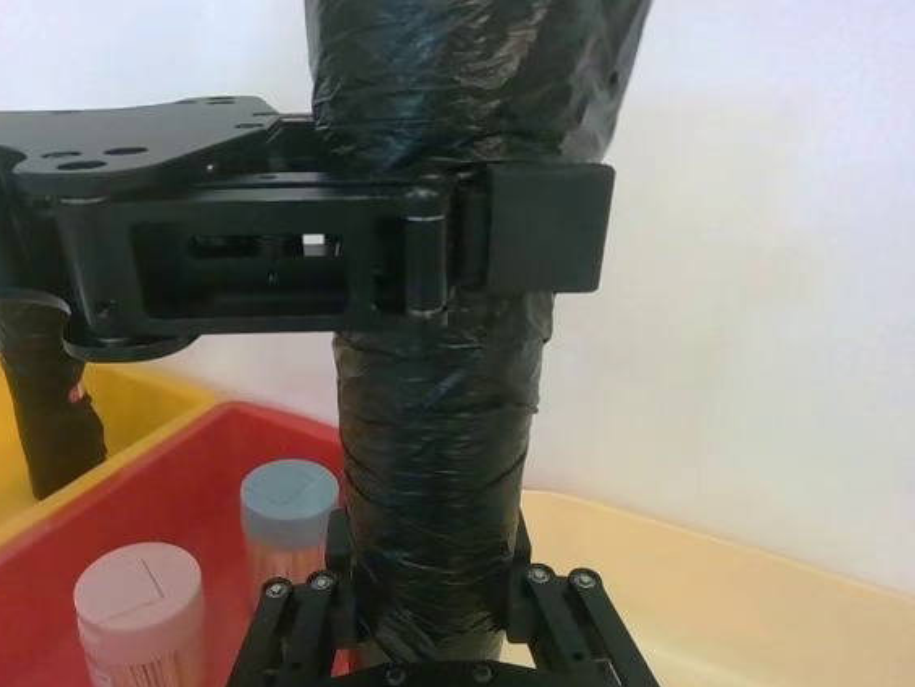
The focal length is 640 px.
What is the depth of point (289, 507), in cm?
31.4
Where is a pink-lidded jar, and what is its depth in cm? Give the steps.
Pixel: (138, 596)
Edge pixels: (86, 655), (203, 641)
Span in pixels = √((203 - 86)² + (655 - 641)²) = 118 px
Physical span ≈ 4.6 cm
Depth = focal length × physical span / span in pixels = 640 × 4.6 / 118 = 24.9 cm
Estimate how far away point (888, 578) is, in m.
0.313
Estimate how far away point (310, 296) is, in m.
0.106
